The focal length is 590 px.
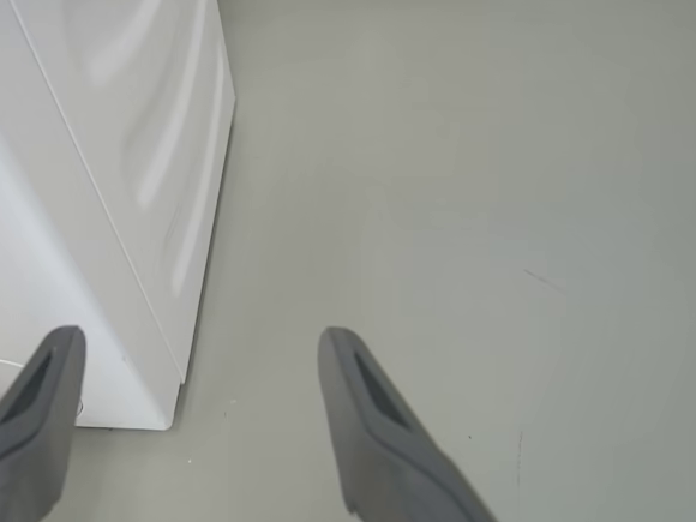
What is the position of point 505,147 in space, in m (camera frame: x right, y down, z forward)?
(0.141, -0.106, 0.603)

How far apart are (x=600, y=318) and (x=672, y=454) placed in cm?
10.1

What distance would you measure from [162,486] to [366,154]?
36.7cm

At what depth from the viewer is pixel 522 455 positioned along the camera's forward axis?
42.1 cm

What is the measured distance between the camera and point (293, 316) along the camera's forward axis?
491 mm

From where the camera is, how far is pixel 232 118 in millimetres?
630

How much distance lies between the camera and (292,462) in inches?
16.37

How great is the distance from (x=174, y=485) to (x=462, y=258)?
29.0cm

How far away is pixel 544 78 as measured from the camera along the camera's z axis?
0.66 metres

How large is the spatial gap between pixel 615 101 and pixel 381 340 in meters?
0.34

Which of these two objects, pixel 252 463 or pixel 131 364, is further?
pixel 252 463

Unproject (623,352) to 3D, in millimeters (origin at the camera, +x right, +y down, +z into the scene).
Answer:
(182, 62, 467)

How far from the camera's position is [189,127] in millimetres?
452

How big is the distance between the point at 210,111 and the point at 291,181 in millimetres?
108

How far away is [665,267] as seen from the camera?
0.51 meters

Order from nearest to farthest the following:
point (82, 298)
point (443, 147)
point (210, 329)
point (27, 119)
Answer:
1. point (27, 119)
2. point (82, 298)
3. point (210, 329)
4. point (443, 147)

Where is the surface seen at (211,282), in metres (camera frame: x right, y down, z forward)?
(-0.118, 0.020, 0.512)

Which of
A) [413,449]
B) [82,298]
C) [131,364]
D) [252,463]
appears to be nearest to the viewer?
[413,449]

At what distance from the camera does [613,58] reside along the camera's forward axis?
2.217ft

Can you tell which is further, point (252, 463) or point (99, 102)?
point (252, 463)

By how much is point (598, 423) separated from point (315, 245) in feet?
0.79

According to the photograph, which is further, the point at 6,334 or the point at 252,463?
the point at 252,463

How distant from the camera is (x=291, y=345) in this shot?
475mm
